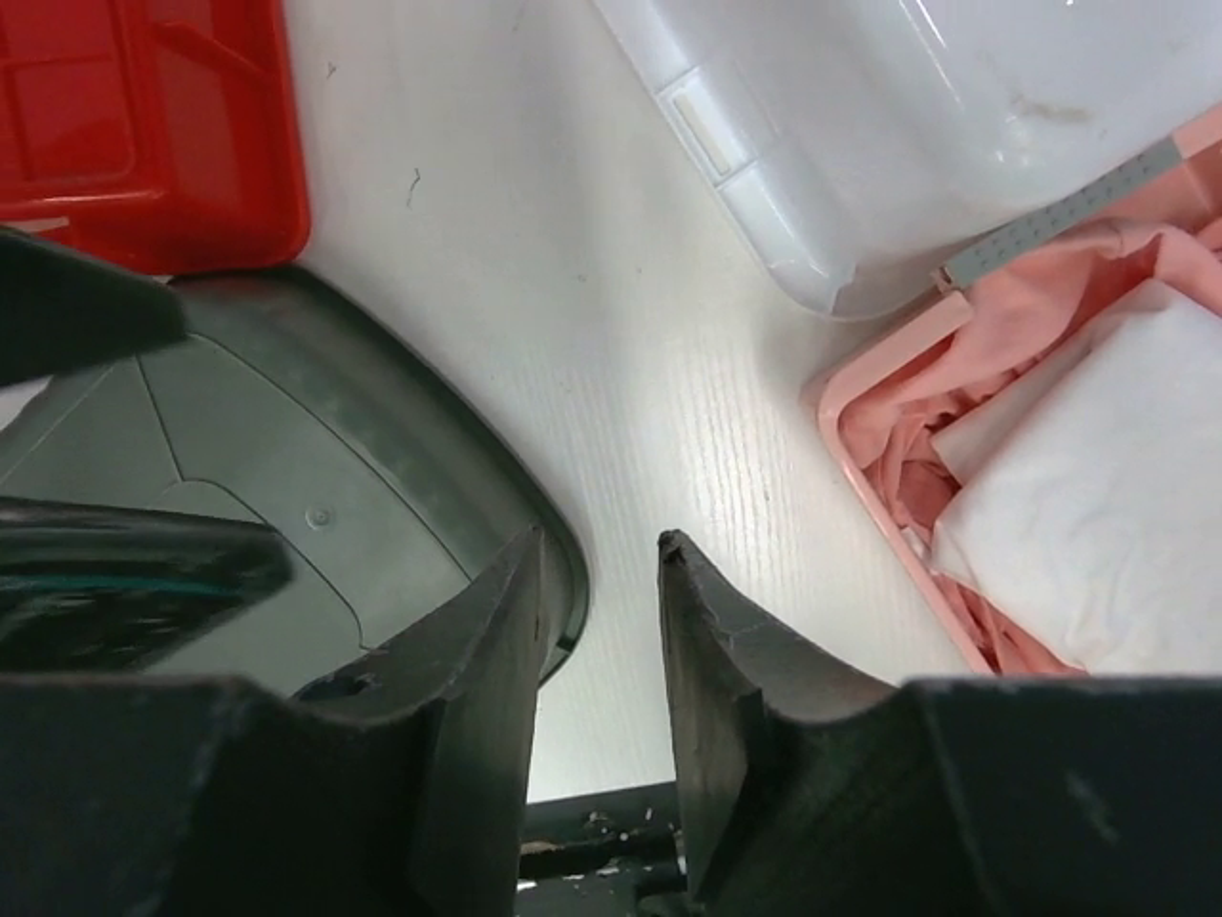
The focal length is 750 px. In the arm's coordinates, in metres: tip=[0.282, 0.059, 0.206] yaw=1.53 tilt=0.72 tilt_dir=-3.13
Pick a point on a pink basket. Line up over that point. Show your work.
Pink basket: pixel (854, 444)
Where the gripper would land: (622, 425)
Error right in the image ≈ 0.086 m
Error up in the image ≈ 0.003 m
Image right, in the arm's axes = (cos(yaw), sin(yaw)) = (cos(1.53), sin(1.53)) = (0.041, 0.999)
Image up, in the arm's axes = (-sin(yaw), cos(yaw)) = (-0.999, 0.041)
Move = error right × image right + error up × image up = 0.086 × (0.041, 0.999) + 0.003 × (-0.999, 0.041) = (0.001, 0.086) m
Goal = tip + move = (0.282, 0.059) + (0.001, 0.086) = (0.283, 0.145) m
Length of the move = √(0.001² + 0.086²) = 0.086 m
Already lined up (within 0.02 m)? 0.086 ≥ 0.02, so no
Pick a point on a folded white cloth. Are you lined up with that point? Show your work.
Folded white cloth: pixel (1089, 497)
Where the gripper would land: (622, 425)
Error right in the image ≈ 0.175 m
Error up in the image ≈ -0.017 m
Image right, in the arm's axes = (cos(yaw), sin(yaw)) = (cos(1.53), sin(1.53)) = (0.041, 0.999)
Image up, in the arm's axes = (-sin(yaw), cos(yaw)) = (-0.999, 0.041)
Move = error right × image right + error up × image up = 0.175 × (0.041, 0.999) + (-0.017) × (-0.999, 0.041) = (0.024, 0.174) m
Goal = tip + move = (0.282, 0.059) + (0.024, 0.174) = (0.306, 0.233) m
Length of the move = √(0.024² + 0.174²) = 0.176 m
Lined up (within 0.02 m)? 0.176 ≥ 0.02, so no
